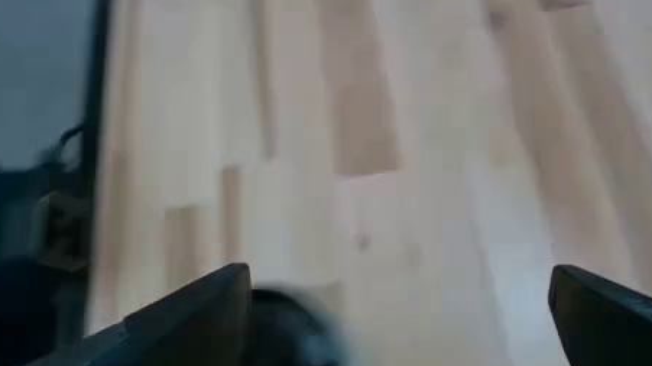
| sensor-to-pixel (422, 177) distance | 32.8 centimeters |
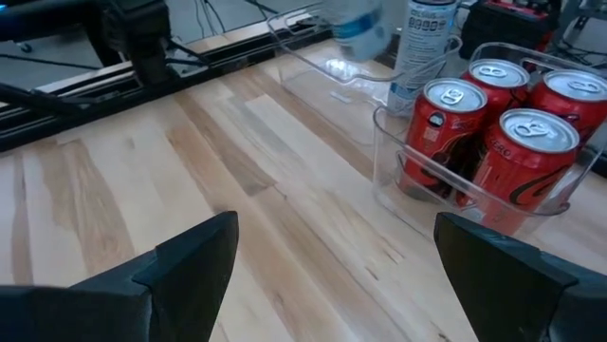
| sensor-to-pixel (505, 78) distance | 29.3 centimeters |
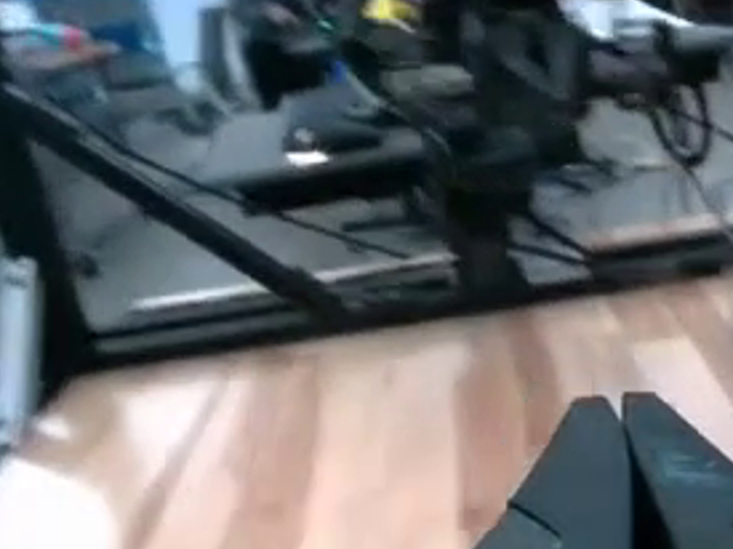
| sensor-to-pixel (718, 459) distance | 8.1 centimeters |
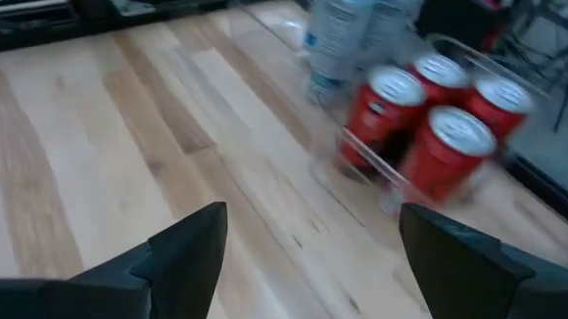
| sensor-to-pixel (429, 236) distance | 8.7 centimeters |
